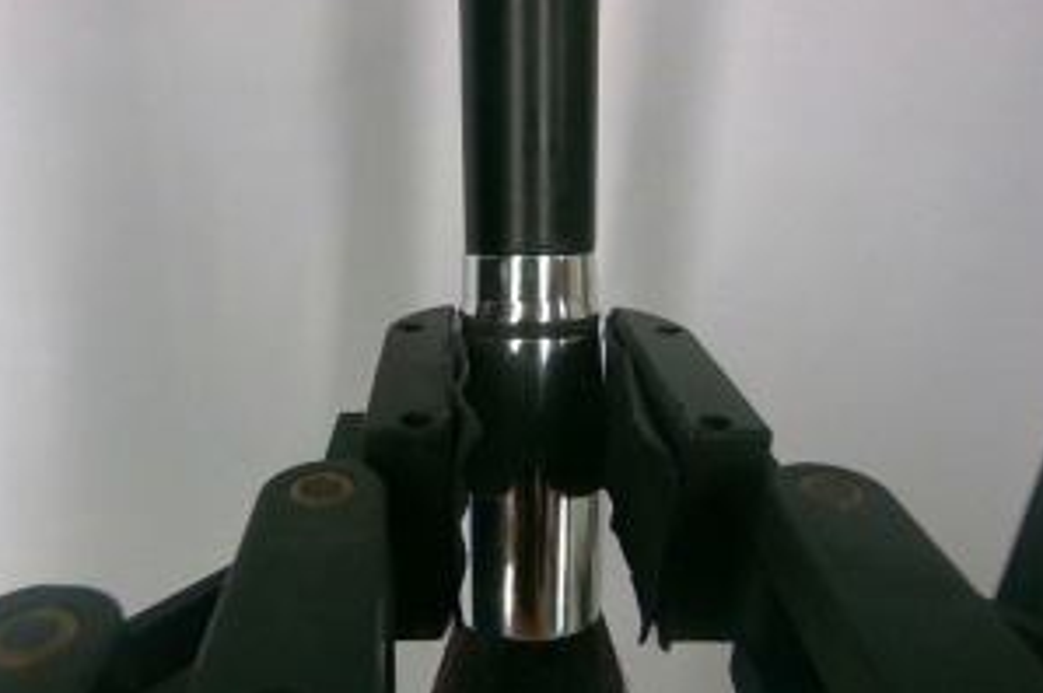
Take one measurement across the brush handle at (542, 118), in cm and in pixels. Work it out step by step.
Physical size ≈ 1.4 cm
Opposite edges: (463, 118), (593, 118)
Size in pixels = 593 - 463 = 130 px
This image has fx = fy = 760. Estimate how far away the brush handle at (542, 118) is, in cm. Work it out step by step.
Depth = focal length · physical size / size in pixels = 760 · 1.4 / 130 = 8.2 cm
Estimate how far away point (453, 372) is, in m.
0.09
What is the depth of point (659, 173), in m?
0.17
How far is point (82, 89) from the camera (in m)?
0.16
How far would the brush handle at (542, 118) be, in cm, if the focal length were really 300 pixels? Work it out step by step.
Depth = focal length · physical size / size in pixels = 300 · 1.4 / 130 = 3.2 cm
